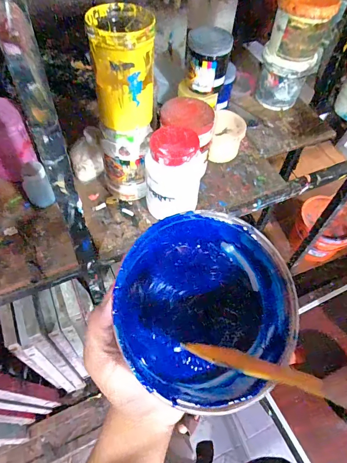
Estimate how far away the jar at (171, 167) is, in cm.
60.0
